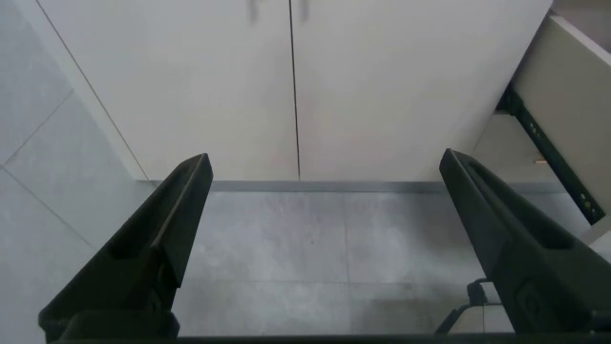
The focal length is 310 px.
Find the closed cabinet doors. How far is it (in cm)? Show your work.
Position in the image: (285, 86)
Opposite edges: (85, 90), (293, 90)
Size in the image = 293 - 85 = 208 px
Actual size: about 41.4 cm
Depth = focal length * actual size / size in the image = 310 * 41.4 / 208 = 61.7 cm
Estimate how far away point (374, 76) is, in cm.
56.5
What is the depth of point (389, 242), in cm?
81.0
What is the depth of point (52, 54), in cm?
54.0
